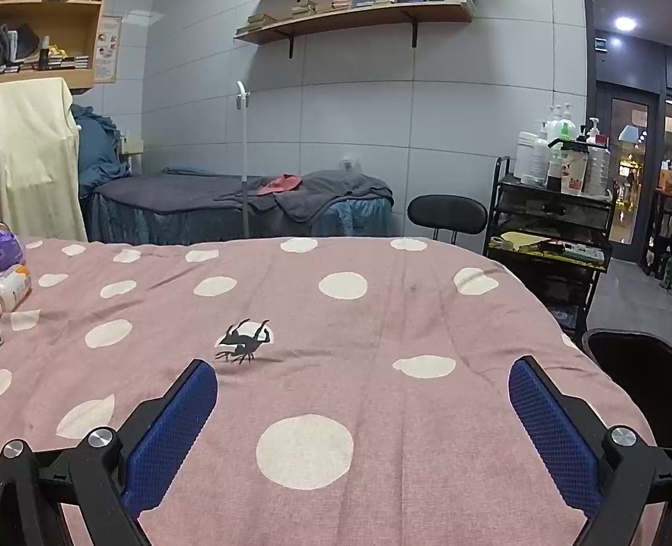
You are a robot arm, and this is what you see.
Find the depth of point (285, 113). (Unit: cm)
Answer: 179.3cm
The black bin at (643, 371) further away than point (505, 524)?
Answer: Yes
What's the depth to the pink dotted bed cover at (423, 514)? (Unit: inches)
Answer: 6.8in
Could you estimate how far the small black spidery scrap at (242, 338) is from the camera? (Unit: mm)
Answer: 385mm
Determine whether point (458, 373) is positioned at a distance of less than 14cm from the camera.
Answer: No
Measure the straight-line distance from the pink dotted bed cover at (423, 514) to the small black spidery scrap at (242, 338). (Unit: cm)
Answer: 26.7cm
